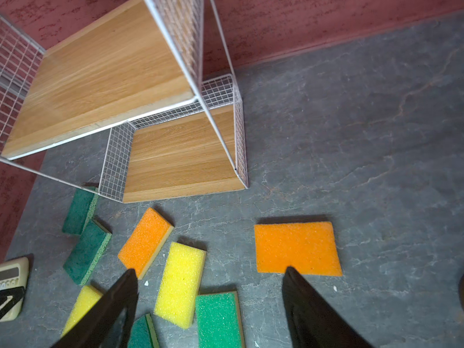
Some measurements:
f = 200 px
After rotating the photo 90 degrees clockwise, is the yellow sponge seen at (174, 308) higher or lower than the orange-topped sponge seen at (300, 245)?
higher
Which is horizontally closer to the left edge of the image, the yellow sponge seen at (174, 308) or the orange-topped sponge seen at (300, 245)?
the yellow sponge
